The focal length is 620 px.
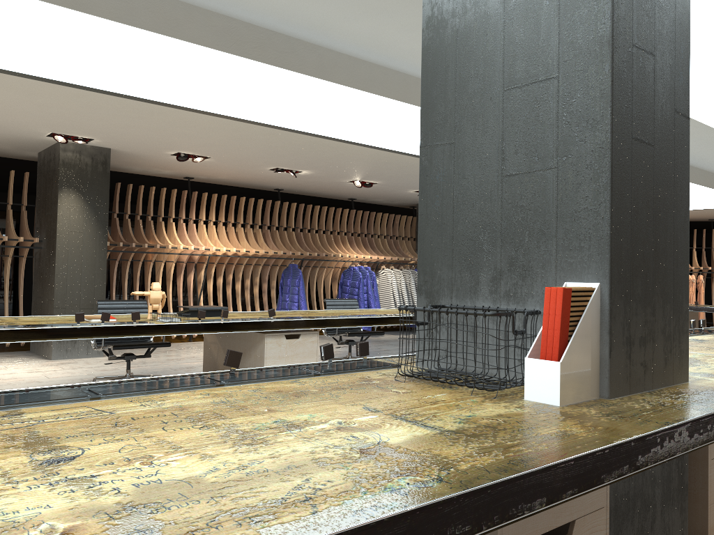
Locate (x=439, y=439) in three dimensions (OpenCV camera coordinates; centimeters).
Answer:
(20, 44, 147)

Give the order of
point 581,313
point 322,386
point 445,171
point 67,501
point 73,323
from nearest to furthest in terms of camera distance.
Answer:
point 67,501, point 581,313, point 322,386, point 445,171, point 73,323

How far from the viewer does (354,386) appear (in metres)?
2.17

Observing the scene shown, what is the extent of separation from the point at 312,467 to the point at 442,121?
5.84 feet

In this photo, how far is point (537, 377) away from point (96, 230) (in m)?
7.38

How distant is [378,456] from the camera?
1326 millimetres

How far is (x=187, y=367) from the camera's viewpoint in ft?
24.3

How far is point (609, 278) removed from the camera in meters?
2.05

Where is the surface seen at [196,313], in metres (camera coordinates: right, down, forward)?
(-1.39, 0.49, 5.33)

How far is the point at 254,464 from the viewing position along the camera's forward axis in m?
1.25

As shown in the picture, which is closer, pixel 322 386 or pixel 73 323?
pixel 322 386

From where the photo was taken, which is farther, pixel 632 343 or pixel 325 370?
pixel 325 370

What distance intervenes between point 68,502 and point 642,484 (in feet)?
6.29

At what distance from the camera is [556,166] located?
7.27 ft

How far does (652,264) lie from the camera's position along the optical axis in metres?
2.25

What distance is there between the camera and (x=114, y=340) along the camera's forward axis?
581 cm

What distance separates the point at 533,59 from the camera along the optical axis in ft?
7.56

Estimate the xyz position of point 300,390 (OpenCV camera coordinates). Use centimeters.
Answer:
(-19, 45, 207)

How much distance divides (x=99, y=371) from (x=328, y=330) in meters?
2.63

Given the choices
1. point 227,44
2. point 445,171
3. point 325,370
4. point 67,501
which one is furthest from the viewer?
point 227,44

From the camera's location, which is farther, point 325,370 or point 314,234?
point 314,234

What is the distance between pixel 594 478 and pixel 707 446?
1386mm

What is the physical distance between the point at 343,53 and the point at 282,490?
155 inches
